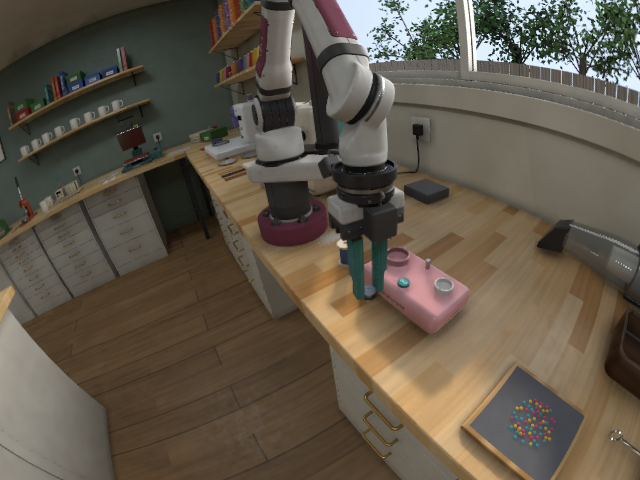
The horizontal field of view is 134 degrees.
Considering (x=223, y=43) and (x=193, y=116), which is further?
(x=193, y=116)

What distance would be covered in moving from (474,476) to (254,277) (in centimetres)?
150.8

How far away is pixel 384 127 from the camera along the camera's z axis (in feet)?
0.807

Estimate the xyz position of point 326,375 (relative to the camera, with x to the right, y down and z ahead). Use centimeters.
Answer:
(3.2, 66.3, 122.4)

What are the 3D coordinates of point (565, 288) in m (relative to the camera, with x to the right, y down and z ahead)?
(0.480, 0.095, 0.376)

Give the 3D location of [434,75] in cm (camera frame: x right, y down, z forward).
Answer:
(39.9, -57.3, 77.4)

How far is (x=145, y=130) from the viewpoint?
7.205 ft

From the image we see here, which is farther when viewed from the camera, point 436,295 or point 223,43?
point 223,43

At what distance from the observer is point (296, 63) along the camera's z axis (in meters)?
1.320

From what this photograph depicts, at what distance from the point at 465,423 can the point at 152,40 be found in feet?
10.591

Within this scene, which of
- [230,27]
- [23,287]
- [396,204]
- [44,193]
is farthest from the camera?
[44,193]

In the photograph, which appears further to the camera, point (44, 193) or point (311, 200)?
point (44, 193)

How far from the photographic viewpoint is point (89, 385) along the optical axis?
1123 mm

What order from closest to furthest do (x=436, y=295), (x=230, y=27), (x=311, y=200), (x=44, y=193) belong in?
(x=436, y=295) < (x=311, y=200) < (x=230, y=27) < (x=44, y=193)

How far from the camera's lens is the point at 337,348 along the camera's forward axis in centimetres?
39.2

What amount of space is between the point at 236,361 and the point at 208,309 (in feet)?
1.653

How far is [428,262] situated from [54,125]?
10.557 ft

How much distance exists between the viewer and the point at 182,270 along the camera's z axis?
2.104 m

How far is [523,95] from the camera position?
0.517 m

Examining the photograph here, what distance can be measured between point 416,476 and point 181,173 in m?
3.051

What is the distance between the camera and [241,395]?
1154mm

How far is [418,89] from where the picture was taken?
0.769 metres

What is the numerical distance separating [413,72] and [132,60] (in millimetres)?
2616
